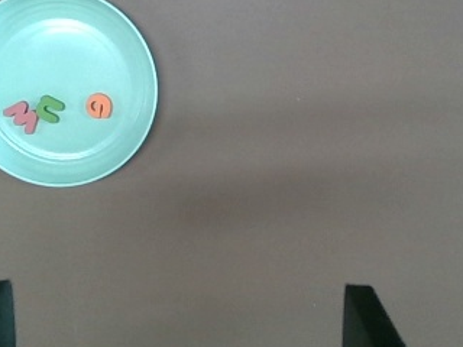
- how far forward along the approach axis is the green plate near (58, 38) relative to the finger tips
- Approx. 409 millimeters
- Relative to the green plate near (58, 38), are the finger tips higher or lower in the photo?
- Lower
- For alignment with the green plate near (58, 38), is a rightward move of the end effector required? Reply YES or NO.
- NO
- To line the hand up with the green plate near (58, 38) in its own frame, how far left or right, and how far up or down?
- Left: 148 millimeters / up: 67 millimeters
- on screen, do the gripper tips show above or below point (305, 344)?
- Above
